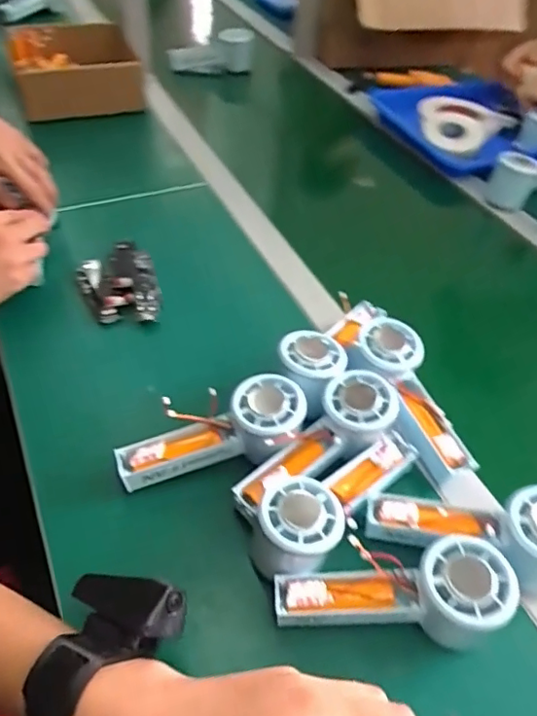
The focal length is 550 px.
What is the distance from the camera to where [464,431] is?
1.615 meters

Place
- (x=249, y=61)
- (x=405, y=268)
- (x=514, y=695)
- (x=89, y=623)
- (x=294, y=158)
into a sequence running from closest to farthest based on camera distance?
(x=89, y=623)
(x=514, y=695)
(x=249, y=61)
(x=294, y=158)
(x=405, y=268)

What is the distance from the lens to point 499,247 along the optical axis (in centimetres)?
132.9

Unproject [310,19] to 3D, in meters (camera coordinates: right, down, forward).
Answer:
(0.086, -0.688, 1.124)

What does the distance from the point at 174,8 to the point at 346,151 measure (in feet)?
4.550

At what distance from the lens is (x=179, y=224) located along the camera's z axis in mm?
721

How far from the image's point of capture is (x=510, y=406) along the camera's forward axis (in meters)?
1.507

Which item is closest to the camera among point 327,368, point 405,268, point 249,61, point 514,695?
point 514,695

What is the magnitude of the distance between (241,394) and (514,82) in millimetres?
772

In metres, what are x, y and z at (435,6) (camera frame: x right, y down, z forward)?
(0.301, -0.634, 0.997)

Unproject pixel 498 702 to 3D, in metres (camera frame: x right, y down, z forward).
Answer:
(0.146, 0.219, 0.351)

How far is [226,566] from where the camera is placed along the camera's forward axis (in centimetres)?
43.5

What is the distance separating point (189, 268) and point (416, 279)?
955 millimetres

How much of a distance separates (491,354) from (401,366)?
45.28 inches

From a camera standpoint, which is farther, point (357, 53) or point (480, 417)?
point (480, 417)

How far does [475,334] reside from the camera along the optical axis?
5.022 ft

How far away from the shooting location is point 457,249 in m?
1.413

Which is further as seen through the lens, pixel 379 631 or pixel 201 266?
pixel 201 266

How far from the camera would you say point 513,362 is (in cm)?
147.3

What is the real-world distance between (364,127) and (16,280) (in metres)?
0.879

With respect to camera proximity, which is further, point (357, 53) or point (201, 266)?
point (357, 53)

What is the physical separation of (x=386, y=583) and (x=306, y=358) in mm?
184

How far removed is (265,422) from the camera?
42.4 cm
